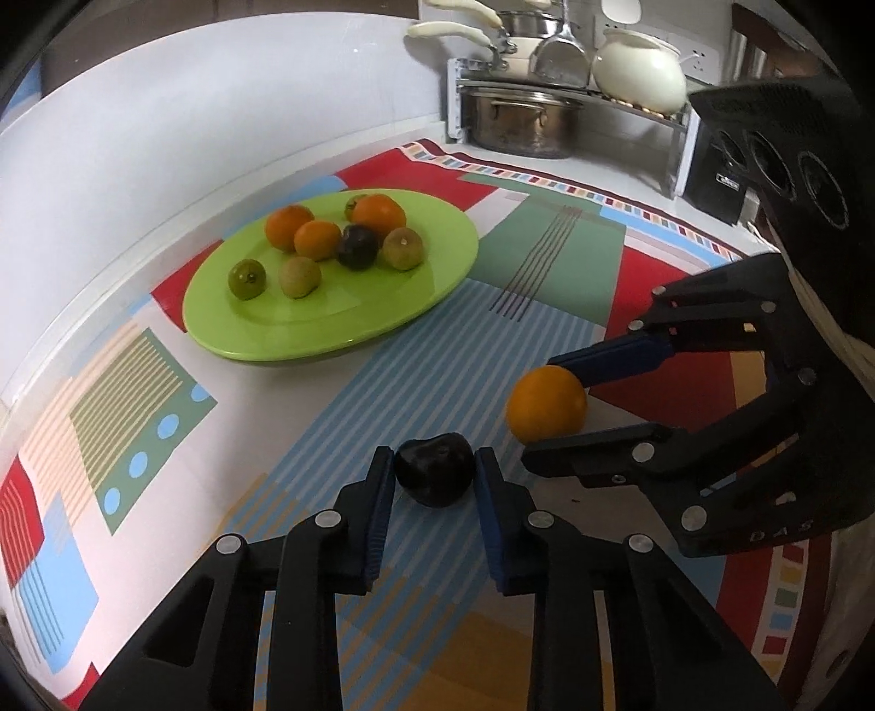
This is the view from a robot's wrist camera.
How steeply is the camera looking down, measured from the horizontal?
48 deg

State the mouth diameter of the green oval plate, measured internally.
19.4 cm

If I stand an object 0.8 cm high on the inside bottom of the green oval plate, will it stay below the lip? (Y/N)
Y

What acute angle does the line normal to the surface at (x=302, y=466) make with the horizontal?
90 deg

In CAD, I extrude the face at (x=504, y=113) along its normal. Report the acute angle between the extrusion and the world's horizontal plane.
8 deg

